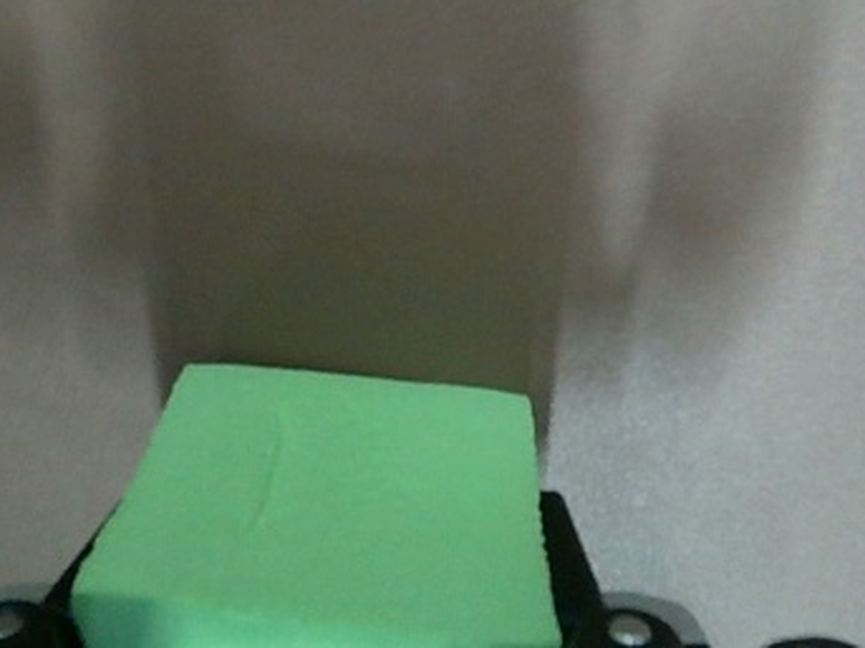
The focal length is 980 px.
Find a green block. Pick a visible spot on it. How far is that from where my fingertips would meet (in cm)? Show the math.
Where the fingertips would meet: pixel (345, 569), depth ≈ 16.4 cm
Green block: pixel (311, 593), depth ≈ 11.6 cm
Forward = object depth - fingertip depth = 11.6 - 16.4 = -4.8 cm
Right of the fingertips ≈ -0.1 cm
Down from the fingertips ≈ -1.5 cm
Total distance = √(forward² + right² + down²) = √((-4.8)² + (-0.1)² + (-1.5)²) = 5.0 cm
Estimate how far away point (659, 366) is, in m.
0.163
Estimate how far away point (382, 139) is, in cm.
15.7
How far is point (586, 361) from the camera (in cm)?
16.5
